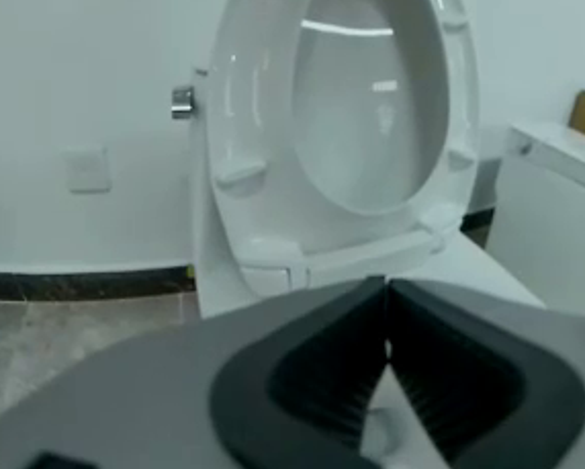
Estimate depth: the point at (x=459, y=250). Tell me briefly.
Looks like 43.3 centimeters.
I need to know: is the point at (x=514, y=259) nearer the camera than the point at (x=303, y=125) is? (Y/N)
N.
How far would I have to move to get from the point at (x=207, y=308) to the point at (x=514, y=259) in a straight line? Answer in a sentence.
I'd say 95.8 centimeters.
